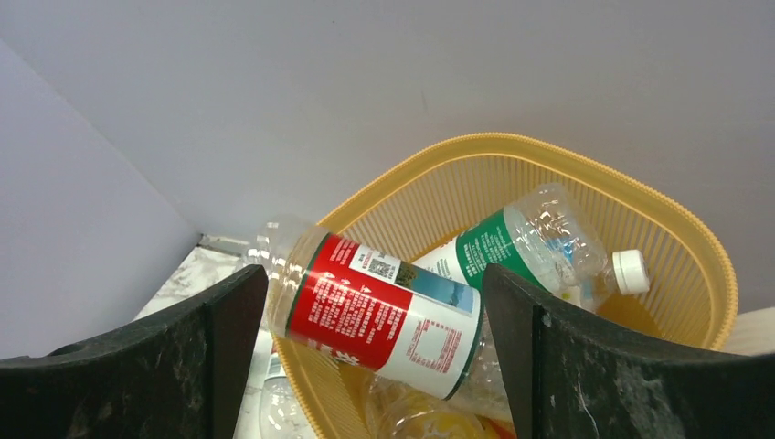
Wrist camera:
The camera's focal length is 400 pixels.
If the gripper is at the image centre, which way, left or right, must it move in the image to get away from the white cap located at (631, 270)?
Left.
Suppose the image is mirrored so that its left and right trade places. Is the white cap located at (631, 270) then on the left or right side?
Left.
